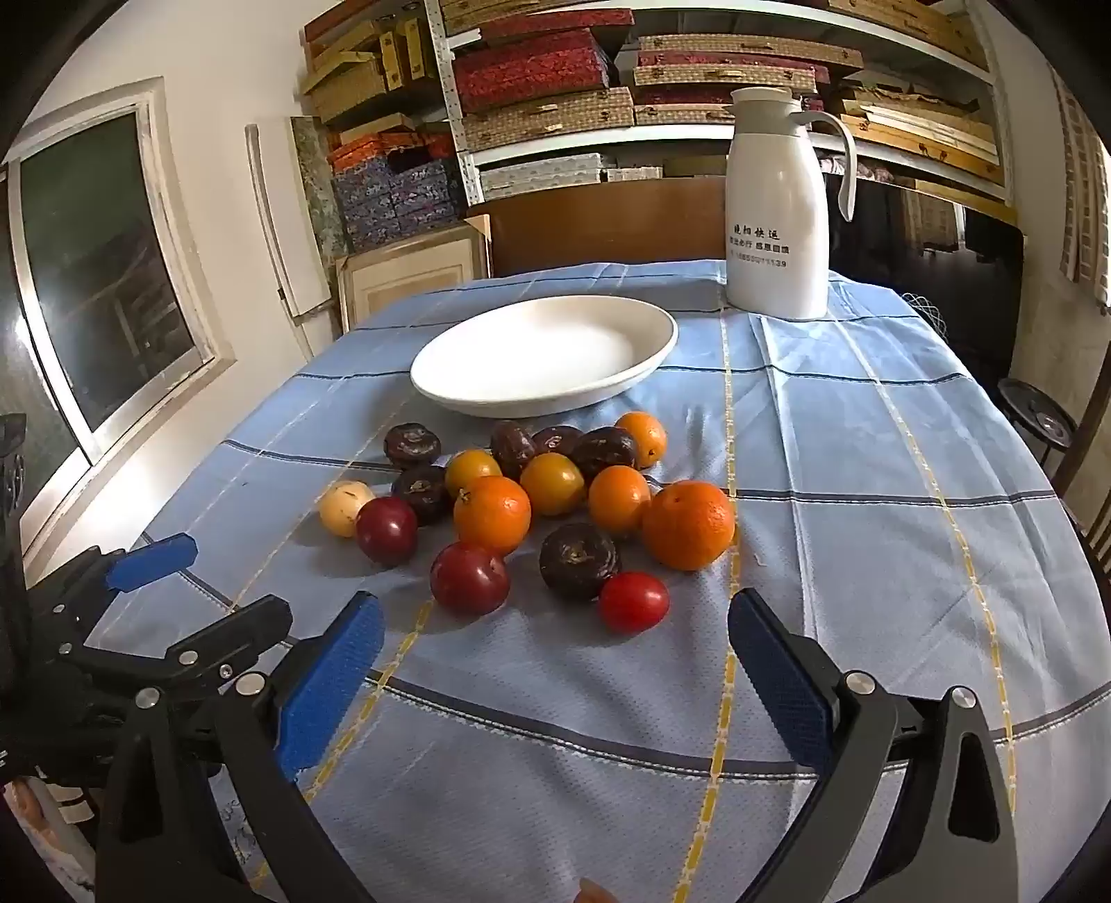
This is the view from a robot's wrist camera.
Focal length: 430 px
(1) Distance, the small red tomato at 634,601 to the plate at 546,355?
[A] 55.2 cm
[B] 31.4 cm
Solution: B
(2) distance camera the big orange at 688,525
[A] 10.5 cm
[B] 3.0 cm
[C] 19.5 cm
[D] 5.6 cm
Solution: C
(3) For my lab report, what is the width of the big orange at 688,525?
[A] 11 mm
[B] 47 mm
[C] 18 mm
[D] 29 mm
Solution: B
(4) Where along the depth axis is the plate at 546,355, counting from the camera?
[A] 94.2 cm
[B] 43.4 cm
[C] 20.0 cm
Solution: B
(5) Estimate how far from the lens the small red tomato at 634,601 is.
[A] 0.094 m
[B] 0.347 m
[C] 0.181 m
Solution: C
